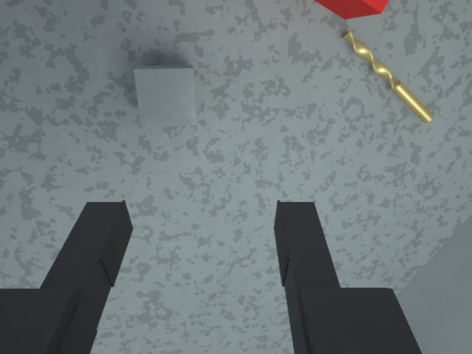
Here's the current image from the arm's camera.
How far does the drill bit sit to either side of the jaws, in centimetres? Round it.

11 centimeters right.

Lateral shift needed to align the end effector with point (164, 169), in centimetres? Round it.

4 centimeters left.

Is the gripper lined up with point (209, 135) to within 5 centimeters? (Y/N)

Y.

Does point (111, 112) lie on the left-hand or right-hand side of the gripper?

Left.

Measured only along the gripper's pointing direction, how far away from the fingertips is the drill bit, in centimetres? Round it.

12 centimeters.

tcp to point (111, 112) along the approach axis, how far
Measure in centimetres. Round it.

10 centimeters.

